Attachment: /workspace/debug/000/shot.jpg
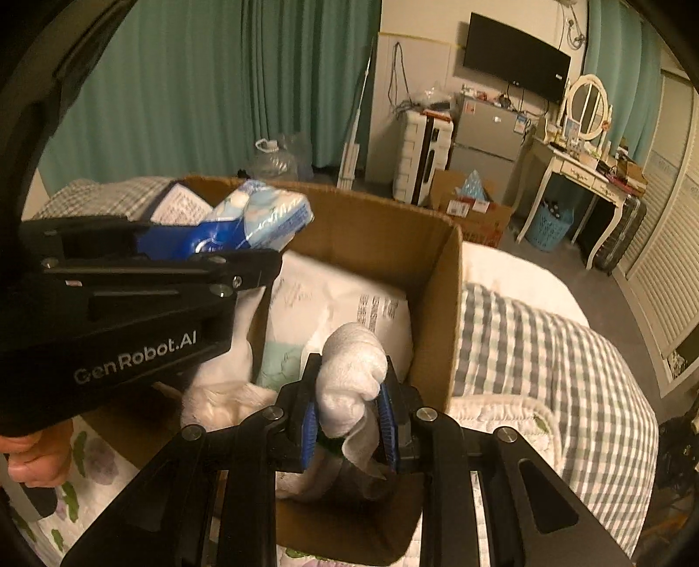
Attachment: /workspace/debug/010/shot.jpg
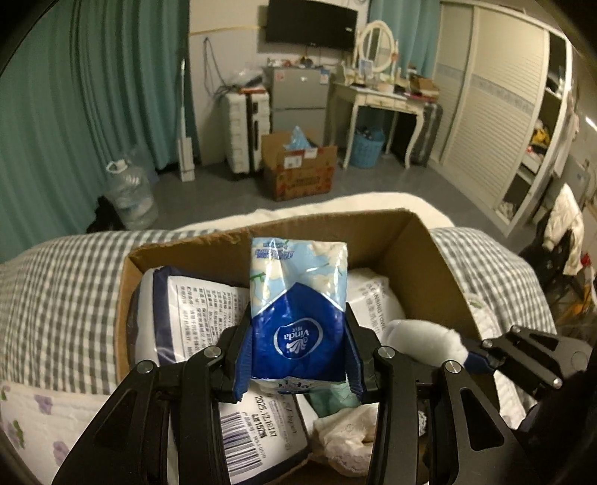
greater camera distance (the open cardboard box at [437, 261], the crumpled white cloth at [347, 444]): The open cardboard box
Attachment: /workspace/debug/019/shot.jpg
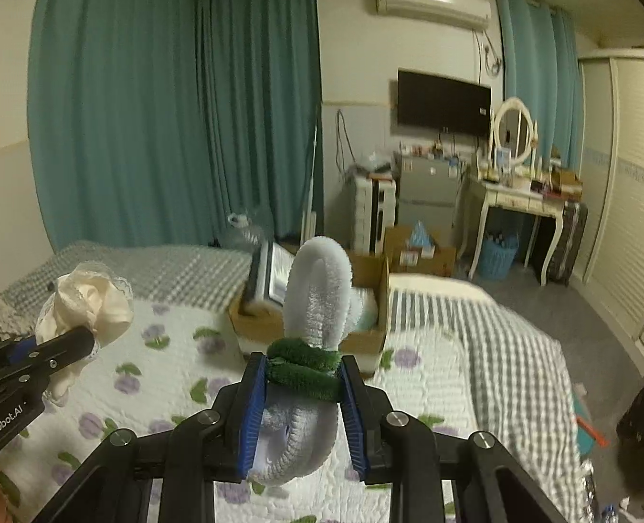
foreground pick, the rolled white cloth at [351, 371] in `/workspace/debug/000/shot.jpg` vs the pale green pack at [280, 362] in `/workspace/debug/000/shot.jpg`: The rolled white cloth
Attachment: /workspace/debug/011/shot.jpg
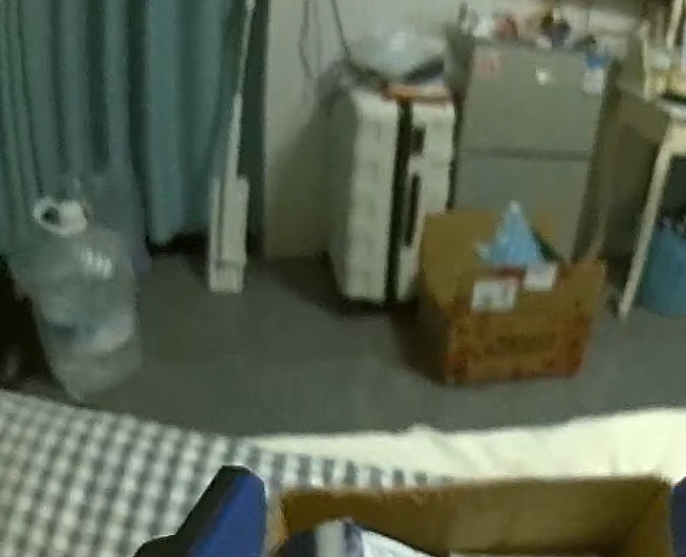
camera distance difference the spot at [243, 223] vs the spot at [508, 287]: 56.1 cm
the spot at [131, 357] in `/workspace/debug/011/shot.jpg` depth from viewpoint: 164.4 cm
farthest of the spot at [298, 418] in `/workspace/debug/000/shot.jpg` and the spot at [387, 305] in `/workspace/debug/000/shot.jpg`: The spot at [387, 305] in `/workspace/debug/000/shot.jpg`
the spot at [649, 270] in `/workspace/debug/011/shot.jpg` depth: 192.5 cm
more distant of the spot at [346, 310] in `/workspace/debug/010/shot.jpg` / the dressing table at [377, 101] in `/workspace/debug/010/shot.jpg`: The dressing table at [377, 101] in `/workspace/debug/010/shot.jpg`
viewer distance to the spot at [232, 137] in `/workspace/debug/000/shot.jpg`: 154.1 cm
